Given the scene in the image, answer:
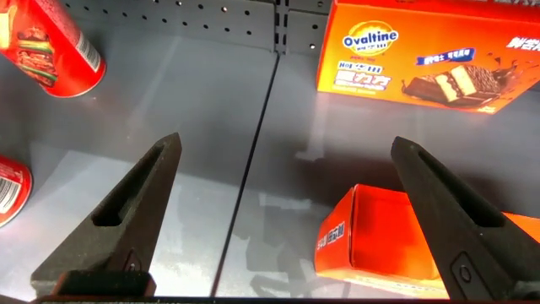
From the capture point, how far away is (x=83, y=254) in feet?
0.220

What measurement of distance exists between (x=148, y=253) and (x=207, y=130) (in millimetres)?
206

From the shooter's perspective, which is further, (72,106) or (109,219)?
(72,106)

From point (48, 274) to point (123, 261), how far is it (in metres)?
0.015

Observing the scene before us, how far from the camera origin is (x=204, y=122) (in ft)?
0.957

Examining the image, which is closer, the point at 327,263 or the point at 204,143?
the point at 327,263

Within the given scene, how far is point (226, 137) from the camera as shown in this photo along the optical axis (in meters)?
0.282

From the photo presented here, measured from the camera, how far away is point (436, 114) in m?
0.295

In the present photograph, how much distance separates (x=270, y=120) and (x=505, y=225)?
0.759ft

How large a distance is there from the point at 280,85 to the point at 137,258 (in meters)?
0.260

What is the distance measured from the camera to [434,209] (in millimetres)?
92

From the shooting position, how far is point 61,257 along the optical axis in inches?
2.61

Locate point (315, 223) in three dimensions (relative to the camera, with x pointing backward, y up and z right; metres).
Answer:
(-0.241, -0.062, 0.041)

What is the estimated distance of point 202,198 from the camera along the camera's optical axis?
0.252 m

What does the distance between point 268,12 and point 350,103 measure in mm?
128

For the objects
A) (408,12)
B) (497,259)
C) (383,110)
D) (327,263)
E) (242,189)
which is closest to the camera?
(497,259)

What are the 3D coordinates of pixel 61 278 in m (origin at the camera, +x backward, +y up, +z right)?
(-0.060, -0.027, -0.045)

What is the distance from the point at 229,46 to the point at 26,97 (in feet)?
0.749

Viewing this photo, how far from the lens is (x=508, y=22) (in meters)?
0.203

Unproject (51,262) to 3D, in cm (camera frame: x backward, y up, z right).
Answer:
(-6.5, -2.6, -5.1)

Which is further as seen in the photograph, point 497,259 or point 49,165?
point 49,165

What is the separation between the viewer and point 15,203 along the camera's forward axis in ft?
0.782

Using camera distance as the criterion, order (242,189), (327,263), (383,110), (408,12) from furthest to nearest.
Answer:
1. (383,110)
2. (242,189)
3. (408,12)
4. (327,263)
